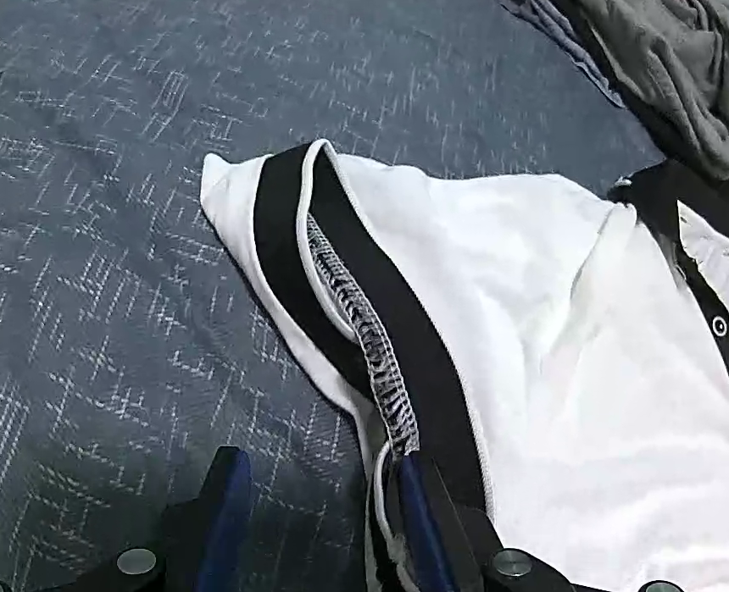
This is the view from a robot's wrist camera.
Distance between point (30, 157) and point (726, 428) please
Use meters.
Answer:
0.312 m
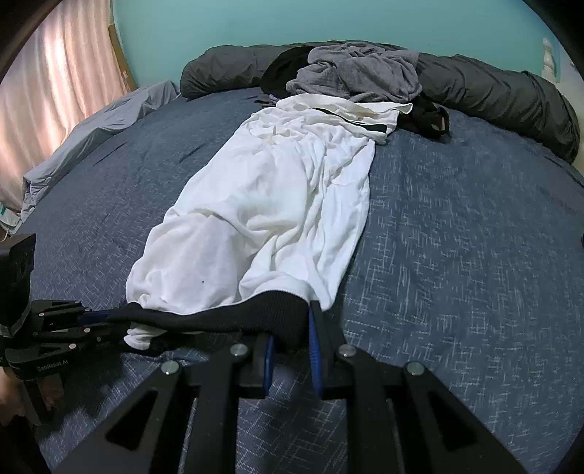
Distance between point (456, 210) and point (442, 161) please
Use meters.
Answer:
0.126 m
